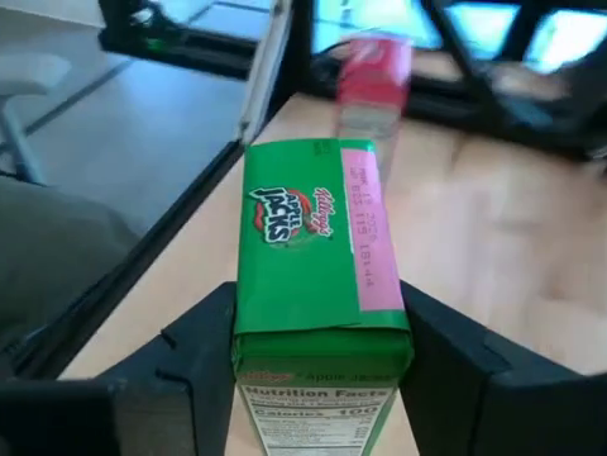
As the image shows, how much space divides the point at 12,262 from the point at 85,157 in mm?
1433

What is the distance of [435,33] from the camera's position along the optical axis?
1.260ft

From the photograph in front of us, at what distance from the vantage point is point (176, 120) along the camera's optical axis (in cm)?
173.6

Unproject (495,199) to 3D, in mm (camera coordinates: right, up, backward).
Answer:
(165, 25, -366)

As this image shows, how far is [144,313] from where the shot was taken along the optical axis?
0.27 m

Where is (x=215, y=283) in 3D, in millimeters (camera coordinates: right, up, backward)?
(-64, -40, -293)

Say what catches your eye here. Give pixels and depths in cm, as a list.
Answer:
- green cereal box (316,259): 9.5 cm

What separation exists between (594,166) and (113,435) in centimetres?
46.6

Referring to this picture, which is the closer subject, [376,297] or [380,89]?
[376,297]

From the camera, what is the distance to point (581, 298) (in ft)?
0.98

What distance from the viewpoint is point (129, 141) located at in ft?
5.36

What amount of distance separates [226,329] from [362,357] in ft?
0.09

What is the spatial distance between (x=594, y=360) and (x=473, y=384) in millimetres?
262

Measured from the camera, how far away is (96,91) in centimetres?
189.7

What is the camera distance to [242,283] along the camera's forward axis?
0.09m

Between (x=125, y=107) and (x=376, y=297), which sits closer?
(x=376, y=297)

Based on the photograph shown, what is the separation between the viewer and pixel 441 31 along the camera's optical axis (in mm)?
379

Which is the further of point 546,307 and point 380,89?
point 546,307
